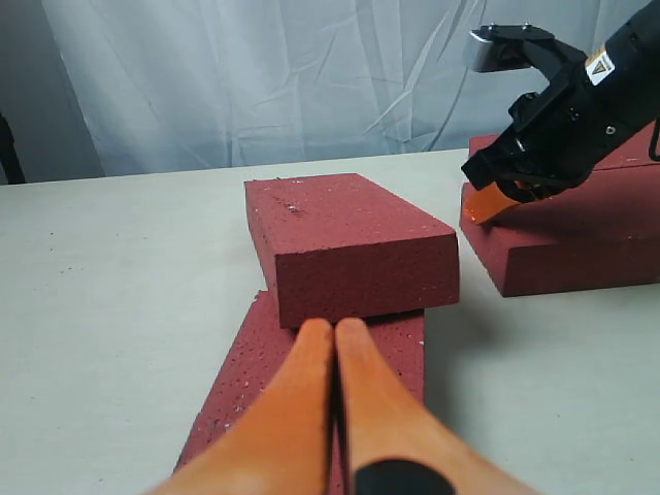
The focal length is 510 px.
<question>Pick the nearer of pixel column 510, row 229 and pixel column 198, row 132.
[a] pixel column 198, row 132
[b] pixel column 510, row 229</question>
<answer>b</answer>
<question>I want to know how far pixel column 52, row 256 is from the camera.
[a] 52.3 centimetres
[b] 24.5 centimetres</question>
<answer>a</answer>
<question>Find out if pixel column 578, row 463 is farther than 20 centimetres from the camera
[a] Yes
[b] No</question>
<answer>a</answer>
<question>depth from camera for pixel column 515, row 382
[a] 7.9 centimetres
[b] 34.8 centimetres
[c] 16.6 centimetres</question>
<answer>b</answer>
